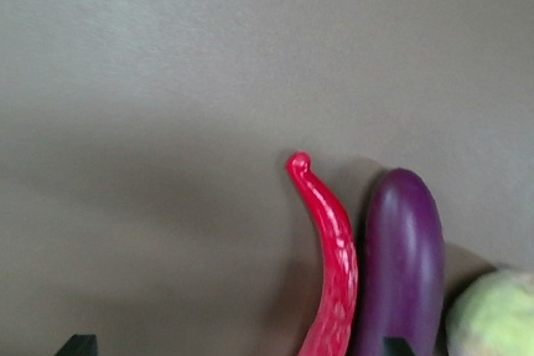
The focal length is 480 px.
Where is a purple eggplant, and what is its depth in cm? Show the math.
Location: (400, 268)
Edge pixels: (356, 312), (437, 330)
Size in the image = √((437 - 356)² + (330 - 312)²) = 83 px
Actual size ≈ 4.1 cm
Distance from the camera = focal length · actual size / size in the image = 480 · 4.1 / 83 = 23.7 cm
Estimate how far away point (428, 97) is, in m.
0.251
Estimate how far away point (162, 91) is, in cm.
22.3
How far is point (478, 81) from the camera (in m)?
0.255
